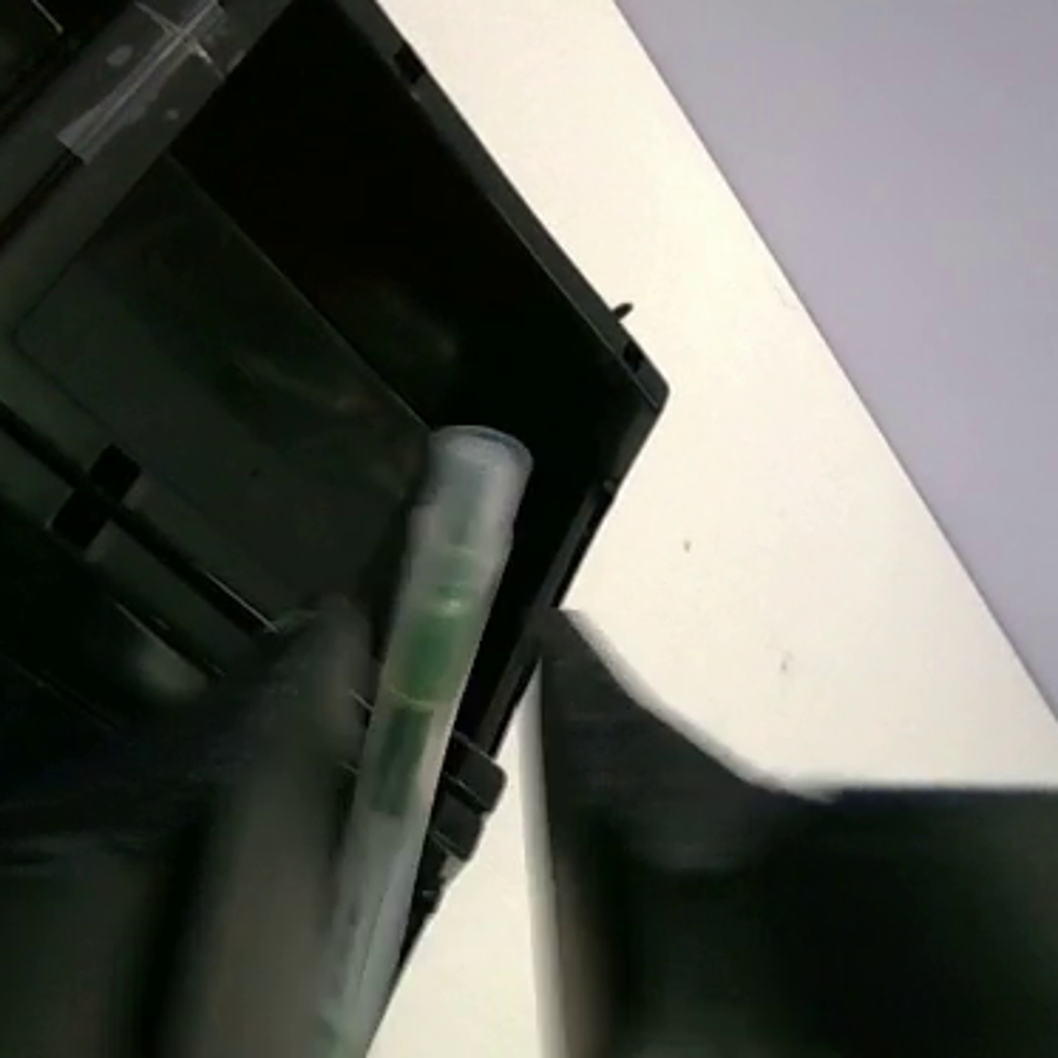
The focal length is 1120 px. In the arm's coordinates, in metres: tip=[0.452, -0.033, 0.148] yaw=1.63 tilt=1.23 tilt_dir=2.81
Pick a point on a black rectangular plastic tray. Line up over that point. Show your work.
Black rectangular plastic tray: pixel (239, 381)
Going straight down, the gripper lands at: (107, 648)
Error right in the image ≈ 0.053 m
Error up in the image ≈ 0.072 m
Image right, in the arm's axes = (cos(yaw), sin(yaw)) = (cos(1.63), sin(1.63)) = (-0.059, 0.998)
Image up, in the arm's axes = (-sin(yaw), cos(yaw)) = (-0.998, -0.059)
Move = error right · image right + error up · image up = 0.053 · (-0.059, 0.998) + 0.072 · (-0.998, -0.059) = (-0.075, 0.049) m
Goal = tip + move = (0.452, -0.033) + (-0.075, 0.049) = (0.377, 0.016) m
Distance to move = √((-0.075)² + 0.049²) = 0.090 m
Lined up before the move (within 0.02 m)? 0.090 ≥ 0.02, so no
